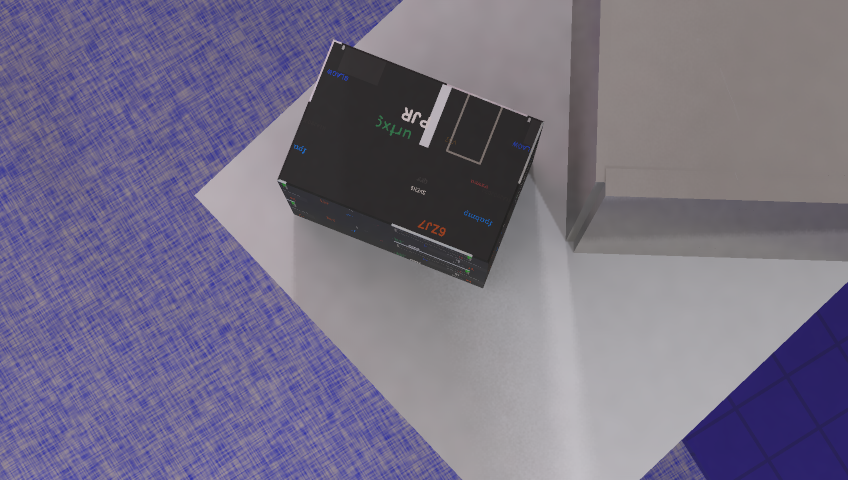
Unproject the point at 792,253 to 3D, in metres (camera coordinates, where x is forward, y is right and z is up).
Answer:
(1.368, 0.156, -0.006)

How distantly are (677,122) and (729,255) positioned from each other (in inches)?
10.15

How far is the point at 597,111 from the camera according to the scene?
1142mm

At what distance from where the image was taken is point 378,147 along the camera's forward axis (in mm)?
1255

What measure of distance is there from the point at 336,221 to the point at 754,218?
0.212 metres

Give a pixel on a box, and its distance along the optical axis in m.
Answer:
[408,163], 1.254 m

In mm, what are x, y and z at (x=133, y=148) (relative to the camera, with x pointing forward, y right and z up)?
(2156, -193, 61)

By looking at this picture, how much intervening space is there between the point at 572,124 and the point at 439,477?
0.799 metres

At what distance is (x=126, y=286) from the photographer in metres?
2.148

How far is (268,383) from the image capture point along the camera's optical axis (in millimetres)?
2143

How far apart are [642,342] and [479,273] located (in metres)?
0.110

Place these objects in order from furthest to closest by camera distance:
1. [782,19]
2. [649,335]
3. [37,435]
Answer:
[37,435] → [649,335] → [782,19]

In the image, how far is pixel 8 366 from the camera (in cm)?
214.4

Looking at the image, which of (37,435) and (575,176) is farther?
(37,435)

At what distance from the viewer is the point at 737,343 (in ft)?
4.592

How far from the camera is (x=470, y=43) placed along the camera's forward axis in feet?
4.628

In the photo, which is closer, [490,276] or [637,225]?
[637,225]

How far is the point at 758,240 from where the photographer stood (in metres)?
1.307
